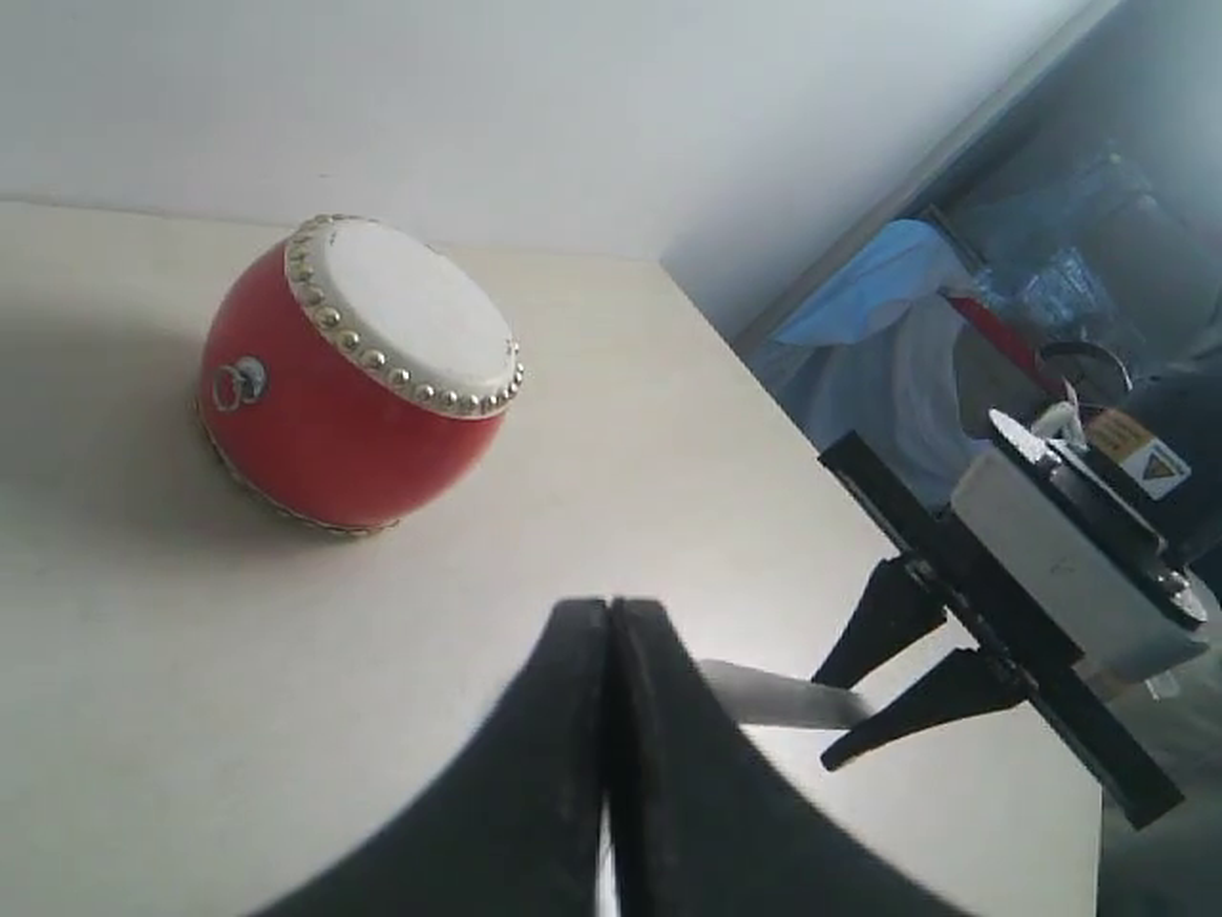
The breadth of the red drum at [354, 383] is about 13 centimetres.
The distance between the lens and the red drum at [354, 383] is 39 centimetres.
